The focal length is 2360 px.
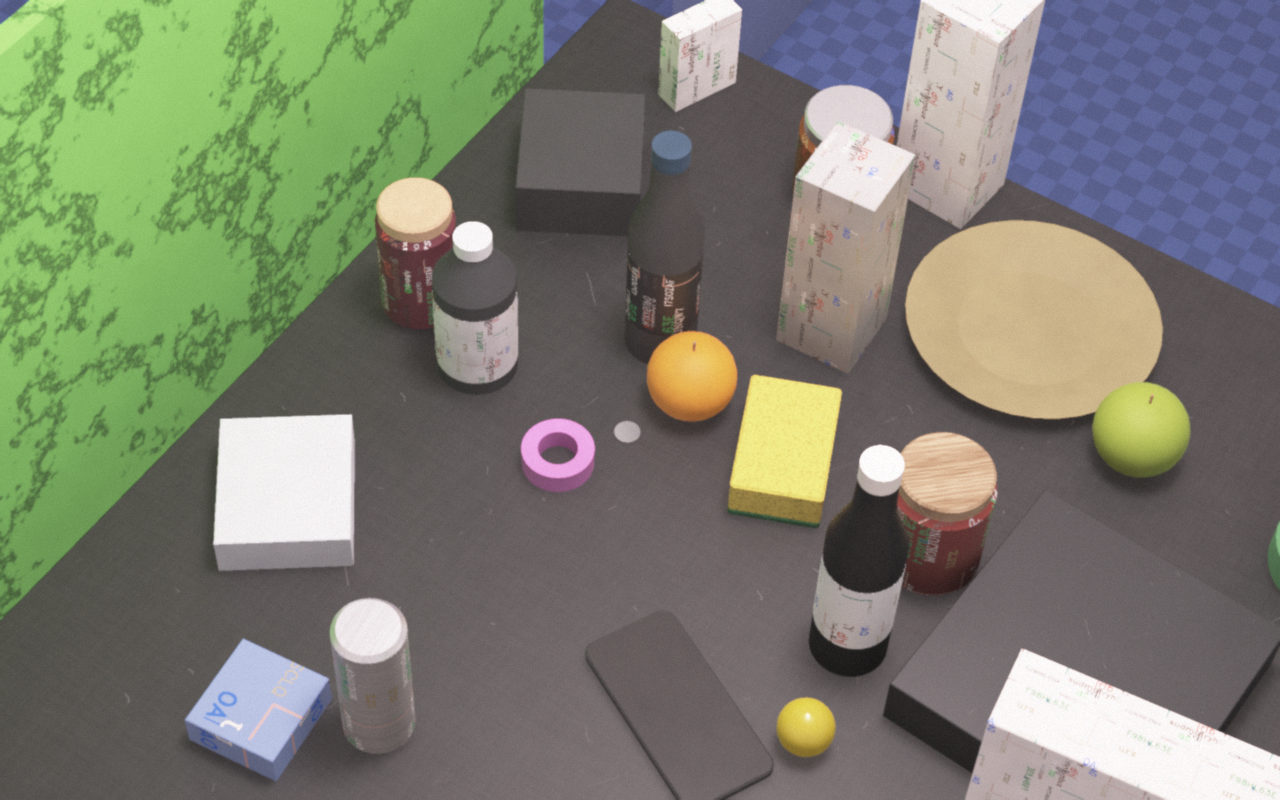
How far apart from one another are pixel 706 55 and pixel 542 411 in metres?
0.386

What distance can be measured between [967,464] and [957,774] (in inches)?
8.95

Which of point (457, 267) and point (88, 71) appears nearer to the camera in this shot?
point (88, 71)

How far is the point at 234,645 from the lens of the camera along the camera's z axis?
1.767 metres

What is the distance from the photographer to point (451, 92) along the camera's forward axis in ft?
7.283

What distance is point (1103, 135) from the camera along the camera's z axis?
3.264m

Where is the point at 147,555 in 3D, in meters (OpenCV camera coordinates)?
(-0.379, 0.120, 1.814)

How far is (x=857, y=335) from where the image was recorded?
75.23 inches

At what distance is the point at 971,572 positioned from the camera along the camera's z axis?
180.3 centimetres

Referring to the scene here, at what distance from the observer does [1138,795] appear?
54.73 inches

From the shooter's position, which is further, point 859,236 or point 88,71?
point 859,236

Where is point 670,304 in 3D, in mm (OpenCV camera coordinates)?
(24, -76, 1879)

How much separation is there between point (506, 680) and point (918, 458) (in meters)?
0.348

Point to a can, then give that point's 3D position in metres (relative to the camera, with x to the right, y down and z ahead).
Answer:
(373, 675), at (-0.183, 0.190, 1.624)

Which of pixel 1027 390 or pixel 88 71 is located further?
pixel 1027 390

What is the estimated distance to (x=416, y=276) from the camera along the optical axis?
6.224 feet

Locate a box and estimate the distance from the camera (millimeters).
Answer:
(285, 493), 1807 millimeters

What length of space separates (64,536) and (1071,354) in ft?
2.805

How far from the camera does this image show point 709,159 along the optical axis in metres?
2.085
